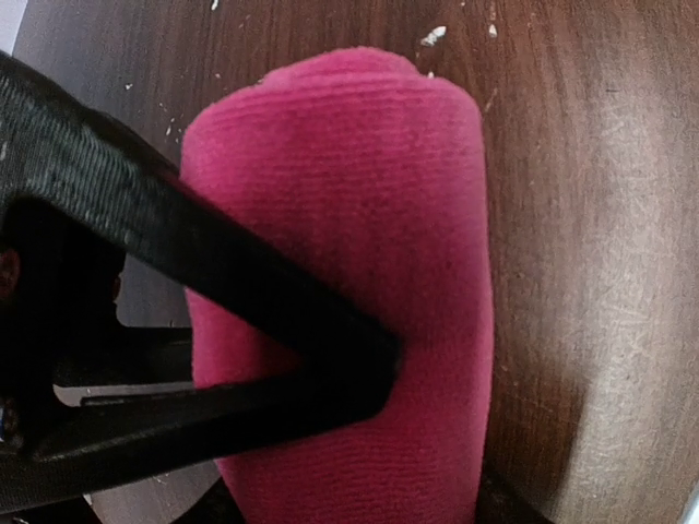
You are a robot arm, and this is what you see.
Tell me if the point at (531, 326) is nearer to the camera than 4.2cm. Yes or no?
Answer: no
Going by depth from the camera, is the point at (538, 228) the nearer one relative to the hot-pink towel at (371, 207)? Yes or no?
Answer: no
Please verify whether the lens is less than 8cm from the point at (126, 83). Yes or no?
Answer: no
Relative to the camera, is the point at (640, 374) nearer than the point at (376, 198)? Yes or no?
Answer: no
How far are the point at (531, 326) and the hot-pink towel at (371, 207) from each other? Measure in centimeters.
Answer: 5.9cm
